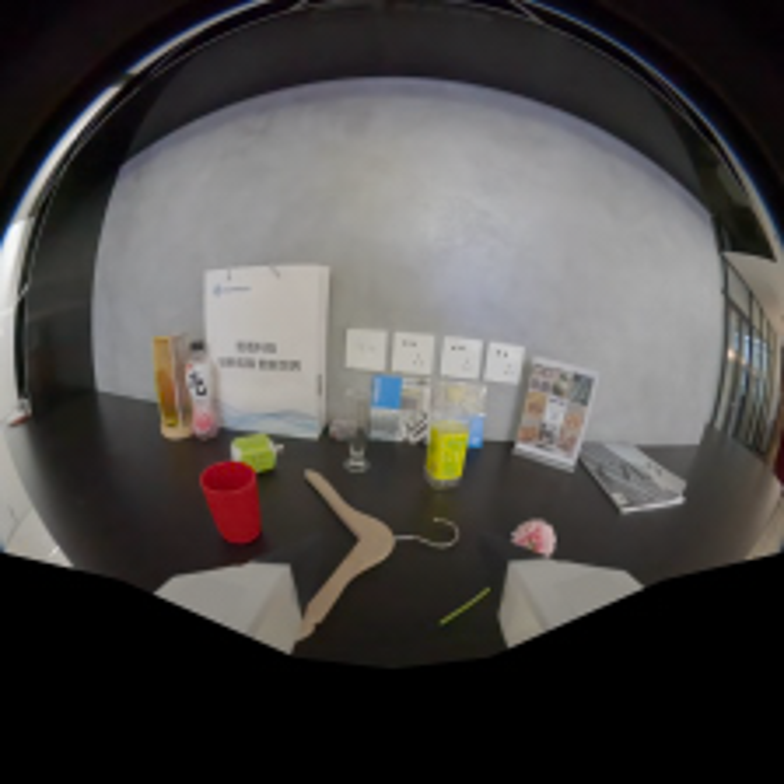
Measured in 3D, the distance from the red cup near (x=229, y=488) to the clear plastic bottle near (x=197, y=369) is twenty-nine centimetres.
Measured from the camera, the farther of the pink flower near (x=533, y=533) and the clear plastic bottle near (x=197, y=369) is the clear plastic bottle.
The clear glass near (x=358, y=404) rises thirteen centimetres from the work surface.
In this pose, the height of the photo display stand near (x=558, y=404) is nineteen centimetres.
